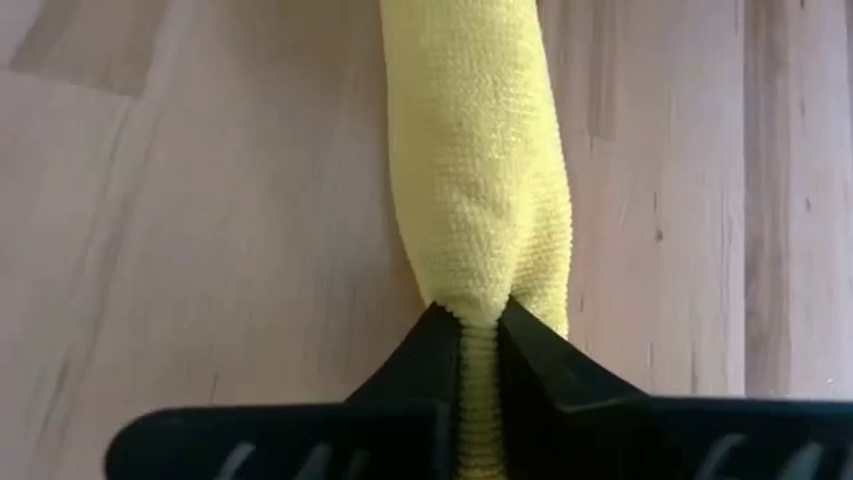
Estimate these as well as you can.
To have my jaws aim straight at the yellow towel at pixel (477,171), which way in my camera view: up or down? Reply in plain English. Answer: Head up to aim at the yellow towel.
